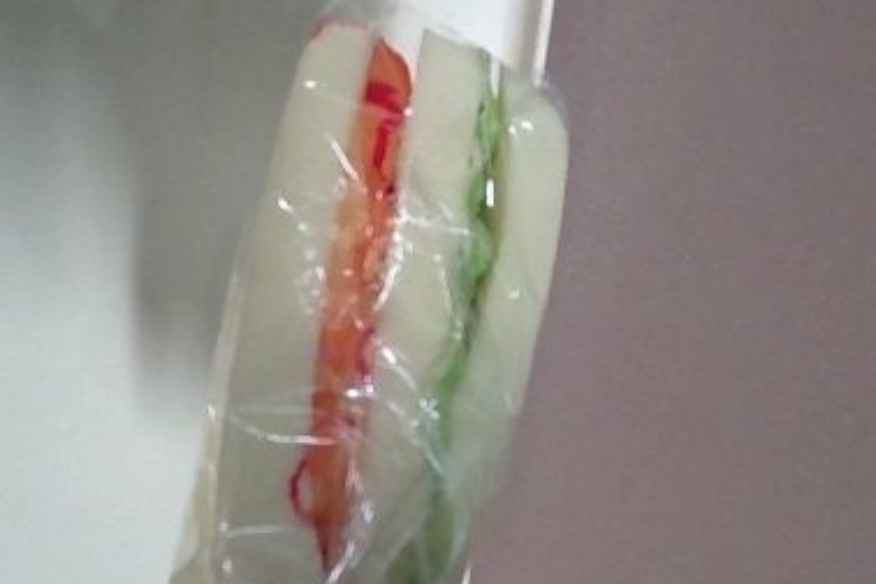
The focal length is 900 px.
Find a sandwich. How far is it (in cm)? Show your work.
Pixel: (383, 402)
Endpoints: (211, 398), (498, 467)
Span in the image = √((498 - 211)² + (467 - 398)²) = 295 px
Real span ≈ 4.3 cm
Depth = focal length × real span / span in the image = 900 × 4.3 / 295 = 13.1 cm
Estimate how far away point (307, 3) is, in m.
0.243
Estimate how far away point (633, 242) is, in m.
0.284
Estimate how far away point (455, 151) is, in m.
0.145
